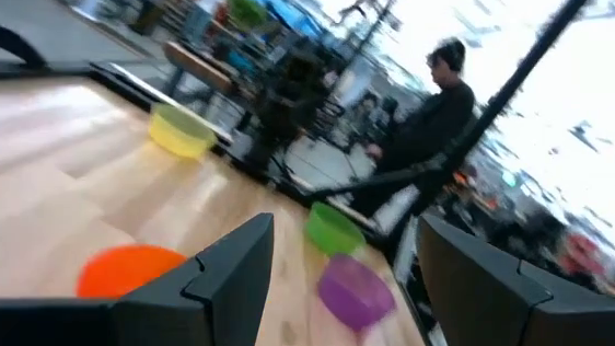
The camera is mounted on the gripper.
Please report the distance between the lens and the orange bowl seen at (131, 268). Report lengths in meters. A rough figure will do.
0.30 m

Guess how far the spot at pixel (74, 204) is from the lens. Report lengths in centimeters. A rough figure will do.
37 cm

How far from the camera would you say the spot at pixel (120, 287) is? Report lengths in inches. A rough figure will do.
12 in

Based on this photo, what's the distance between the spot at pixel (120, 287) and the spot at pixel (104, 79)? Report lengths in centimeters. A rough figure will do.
54 cm

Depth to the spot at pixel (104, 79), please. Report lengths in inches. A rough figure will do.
28 in

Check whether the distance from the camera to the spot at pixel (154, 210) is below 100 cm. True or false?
true

